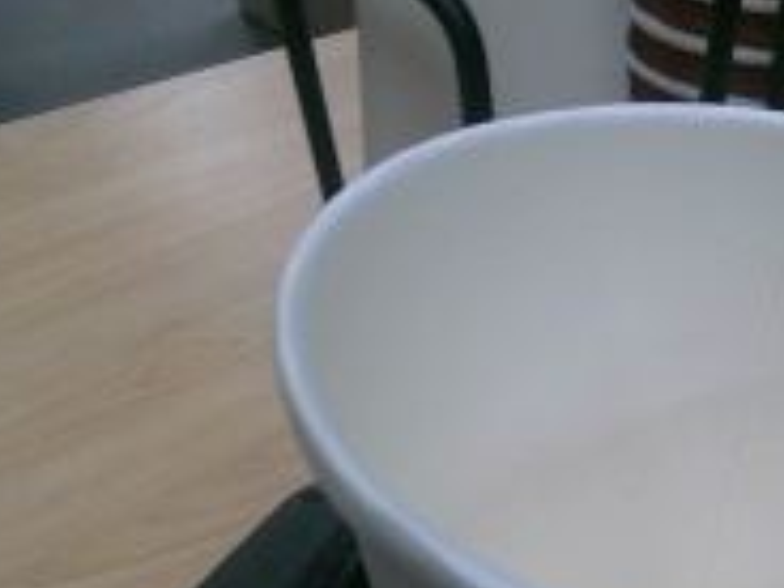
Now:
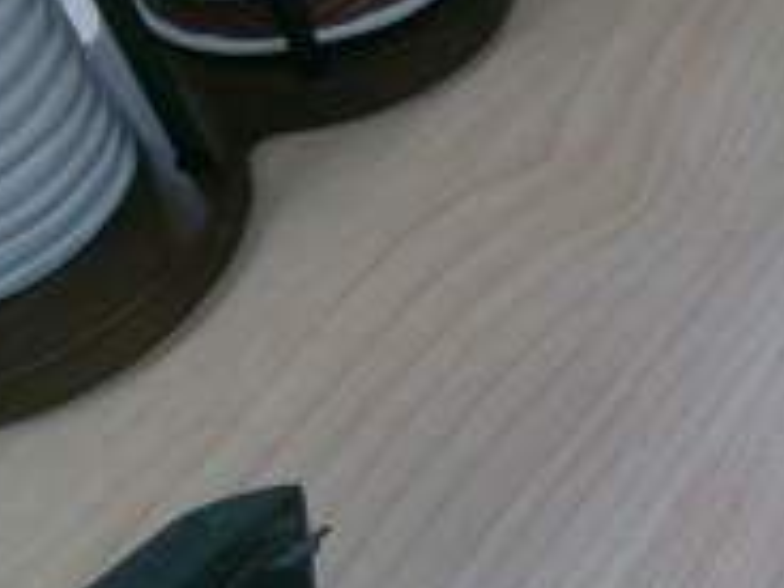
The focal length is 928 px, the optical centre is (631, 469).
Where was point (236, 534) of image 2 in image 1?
on the gripper
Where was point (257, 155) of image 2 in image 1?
hidden
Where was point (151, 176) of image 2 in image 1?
hidden
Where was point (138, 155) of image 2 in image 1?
hidden
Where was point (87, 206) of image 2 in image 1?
hidden
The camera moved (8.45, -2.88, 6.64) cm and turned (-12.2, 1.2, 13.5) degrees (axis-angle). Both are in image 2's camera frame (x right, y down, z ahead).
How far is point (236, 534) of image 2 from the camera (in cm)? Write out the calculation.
Match in image 1: it moves with the camera, so can't triangulate
Estimated depth ≈ 7.9 cm
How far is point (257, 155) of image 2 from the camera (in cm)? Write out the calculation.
Match in image 1: hidden, so can't triangulate
Estimated depth ≈ 21.8 cm
